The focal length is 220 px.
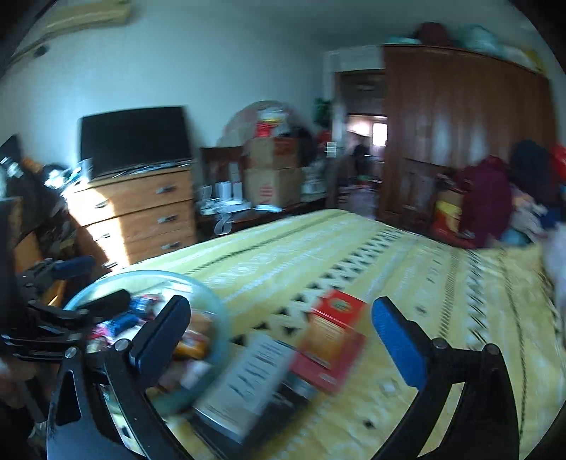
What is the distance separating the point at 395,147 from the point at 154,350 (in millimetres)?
2107

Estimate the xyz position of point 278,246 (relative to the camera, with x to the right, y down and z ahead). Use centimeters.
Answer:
(-1.5, 4.0, 83.3)

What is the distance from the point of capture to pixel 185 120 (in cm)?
131.2

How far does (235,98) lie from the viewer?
160.3 centimetres

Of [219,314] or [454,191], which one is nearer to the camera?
[219,314]

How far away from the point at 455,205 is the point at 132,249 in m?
2.08

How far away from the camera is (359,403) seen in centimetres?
28.5

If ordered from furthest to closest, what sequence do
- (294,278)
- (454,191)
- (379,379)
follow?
(454,191) > (294,278) > (379,379)

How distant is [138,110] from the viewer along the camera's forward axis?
1.06 m

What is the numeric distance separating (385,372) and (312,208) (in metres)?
1.82

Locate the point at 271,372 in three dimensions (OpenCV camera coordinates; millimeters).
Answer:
(-14, 171, 232)

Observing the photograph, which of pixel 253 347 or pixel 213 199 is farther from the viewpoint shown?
pixel 213 199

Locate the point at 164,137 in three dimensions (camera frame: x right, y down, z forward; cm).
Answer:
(-78.3, -65.5, 118.3)

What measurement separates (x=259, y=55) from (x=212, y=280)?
2.15m

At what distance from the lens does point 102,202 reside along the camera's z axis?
826 millimetres

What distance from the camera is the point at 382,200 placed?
187.5 cm

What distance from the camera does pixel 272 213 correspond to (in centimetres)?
167.8

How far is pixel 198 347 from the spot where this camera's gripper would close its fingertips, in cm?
20.7

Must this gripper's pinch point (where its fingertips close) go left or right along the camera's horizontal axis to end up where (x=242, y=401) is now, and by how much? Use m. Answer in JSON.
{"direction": "left", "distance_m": 0.046}

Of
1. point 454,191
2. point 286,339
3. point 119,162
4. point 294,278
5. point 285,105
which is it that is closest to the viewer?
point 286,339

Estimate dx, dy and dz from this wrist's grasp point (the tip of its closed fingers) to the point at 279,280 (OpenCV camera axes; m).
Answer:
(-0.011, 0.095, 0.500)

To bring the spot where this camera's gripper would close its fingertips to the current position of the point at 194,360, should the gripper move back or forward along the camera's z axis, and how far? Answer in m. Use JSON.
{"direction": "forward", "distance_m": 0.111}

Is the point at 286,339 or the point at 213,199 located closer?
the point at 286,339

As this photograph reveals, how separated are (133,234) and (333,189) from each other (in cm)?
184.1

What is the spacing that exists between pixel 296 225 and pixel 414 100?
5.343ft

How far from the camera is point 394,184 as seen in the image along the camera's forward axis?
176.7 centimetres

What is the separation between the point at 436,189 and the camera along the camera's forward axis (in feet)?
4.21
